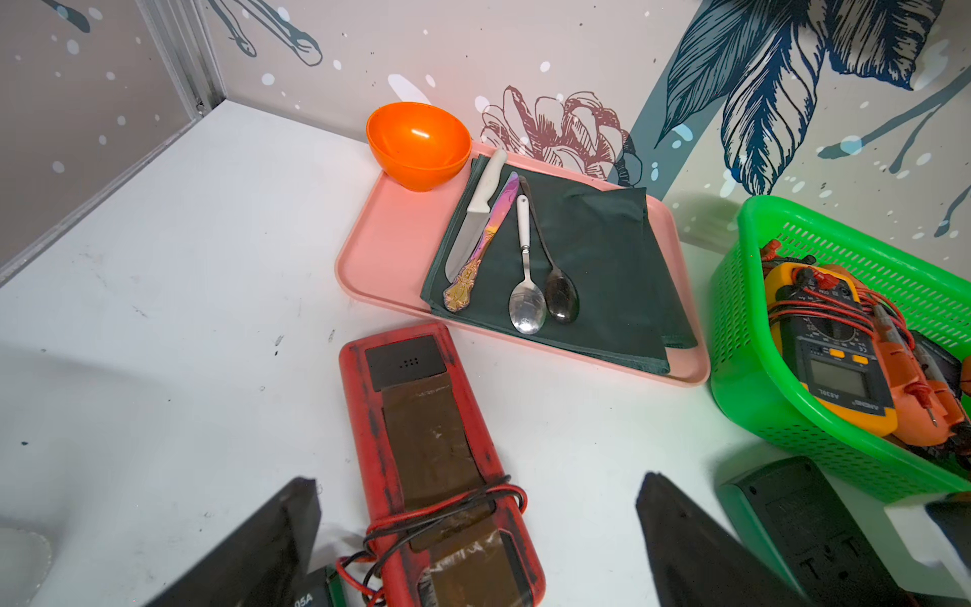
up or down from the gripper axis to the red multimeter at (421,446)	Down
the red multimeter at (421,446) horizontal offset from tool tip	Left 0.038 metres
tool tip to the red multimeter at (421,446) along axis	0.094 metres
